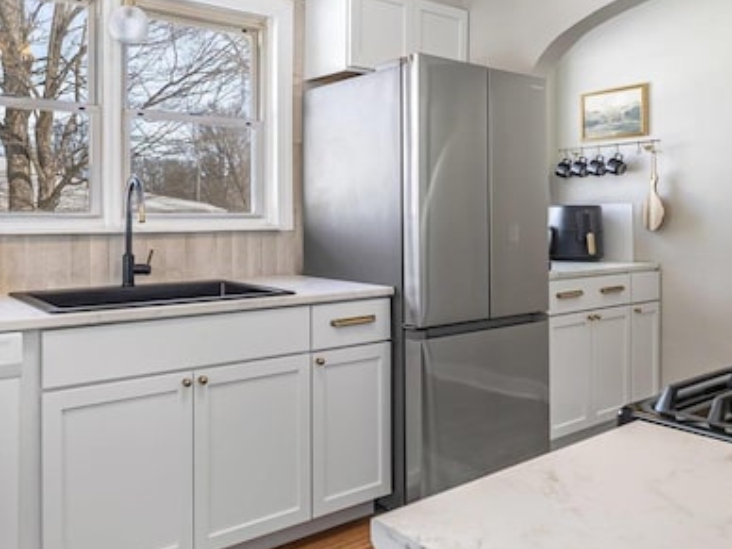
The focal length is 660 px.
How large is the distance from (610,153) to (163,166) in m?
2.80

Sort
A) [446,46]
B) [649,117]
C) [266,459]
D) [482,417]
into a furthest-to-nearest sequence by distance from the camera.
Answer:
[649,117] → [446,46] → [482,417] → [266,459]

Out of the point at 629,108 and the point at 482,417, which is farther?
the point at 629,108

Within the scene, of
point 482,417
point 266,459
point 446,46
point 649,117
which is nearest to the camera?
point 266,459

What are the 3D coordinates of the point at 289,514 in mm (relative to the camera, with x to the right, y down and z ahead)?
(-281, 851, 2394)

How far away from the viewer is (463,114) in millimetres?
2708

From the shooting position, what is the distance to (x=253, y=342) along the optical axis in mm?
2239

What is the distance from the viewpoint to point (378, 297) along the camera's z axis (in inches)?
103

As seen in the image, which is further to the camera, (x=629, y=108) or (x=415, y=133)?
(x=629, y=108)

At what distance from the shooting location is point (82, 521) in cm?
188

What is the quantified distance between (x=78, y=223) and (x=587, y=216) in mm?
2969

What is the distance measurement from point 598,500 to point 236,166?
98.4 inches

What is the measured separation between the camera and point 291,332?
235 cm

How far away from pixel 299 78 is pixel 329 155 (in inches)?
17.8

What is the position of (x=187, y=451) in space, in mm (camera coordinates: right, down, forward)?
(-575, 568, 2093)

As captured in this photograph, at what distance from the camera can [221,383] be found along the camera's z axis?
2.17 meters

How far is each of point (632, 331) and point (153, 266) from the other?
104 inches

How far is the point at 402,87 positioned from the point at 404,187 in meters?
0.40

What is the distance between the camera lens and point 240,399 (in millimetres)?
2224

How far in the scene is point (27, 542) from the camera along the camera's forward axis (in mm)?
1787

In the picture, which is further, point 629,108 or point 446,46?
point 629,108

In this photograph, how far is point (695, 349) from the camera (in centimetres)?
398

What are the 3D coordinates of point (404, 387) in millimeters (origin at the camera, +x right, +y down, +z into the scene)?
(140, 442, 2682)
